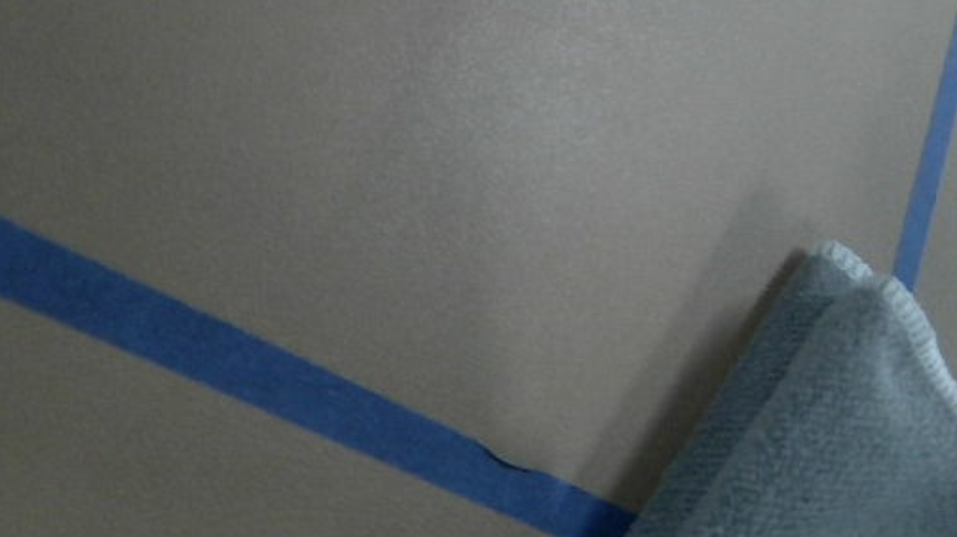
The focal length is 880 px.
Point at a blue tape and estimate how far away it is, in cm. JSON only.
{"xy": [6, 260], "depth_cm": 13.0}
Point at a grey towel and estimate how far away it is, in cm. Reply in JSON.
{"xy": [842, 482], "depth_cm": 20.2}
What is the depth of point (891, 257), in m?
0.24
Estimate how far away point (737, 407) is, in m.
0.20
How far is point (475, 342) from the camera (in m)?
0.17
